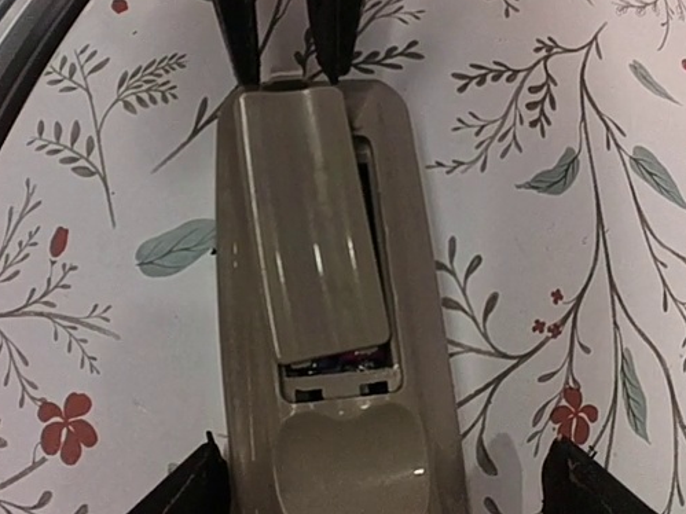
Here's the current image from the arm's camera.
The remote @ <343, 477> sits 1.7cm from the gripper's fingertips.
